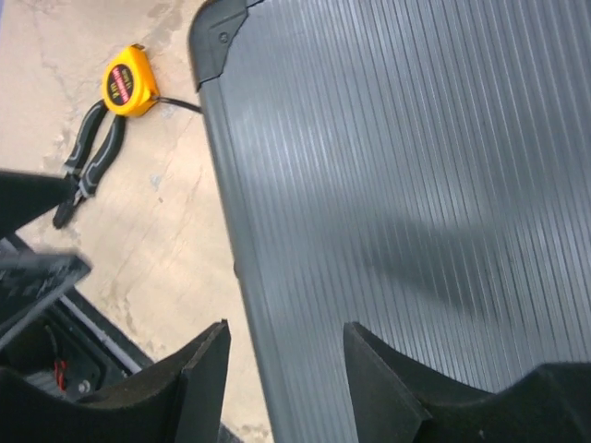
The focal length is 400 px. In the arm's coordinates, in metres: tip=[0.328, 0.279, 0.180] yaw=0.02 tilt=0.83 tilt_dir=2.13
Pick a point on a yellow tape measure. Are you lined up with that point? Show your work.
Yellow tape measure: at (128, 89)
Where the gripper would land if lowered straight down: (353, 288)
Gap right in the picture ≈ -0.254 m
Gap up in the picture ≈ 0.156 m
Picture right, in the arm's axes = (cos(yaw), sin(yaw)) = (cos(0.02), sin(0.02)) = (1.000, 0.020)
Picture up, in the arm's axes = (-sin(yaw), cos(yaw)) = (-0.020, 1.000)
Move = gap right × picture right + gap up × picture up = -0.254 × (1.000, 0.020) + 0.156 × (-0.020, 1.000) = (-0.257, 0.151) m
Goal = tip + move = (0.328, 0.279) + (-0.257, 0.151) = (0.071, 0.430) m
Length of the move = √((-0.257)² + 0.151²) = 0.298 m
Lined up (within 0.02 m)? 0.298 ≥ 0.02, so no
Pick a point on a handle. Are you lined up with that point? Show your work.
Handle: at (99, 165)
Where the gripper would land if lowered straight down: (353, 288)
Gap right in the picture ≈ -0.319 m
Gap up in the picture ≈ 0.088 m
Picture right, in the arm's axes = (cos(yaw), sin(yaw)) = (cos(0.02), sin(0.02)) = (1.000, 0.020)
Picture up, in the arm's axes = (-sin(yaw), cos(yaw)) = (-0.020, 1.000)
Move = gap right × picture right + gap up × picture up = -0.319 × (1.000, 0.020) + 0.088 × (-0.020, 1.000) = (-0.321, 0.082) m
Goal = tip + move = (0.328, 0.279) + (-0.321, 0.082) = (0.007, 0.361) m
Length of the move = √((-0.321)² + 0.082²) = 0.331 m
Lined up (within 0.02 m)? 0.331 ≥ 0.02, so no
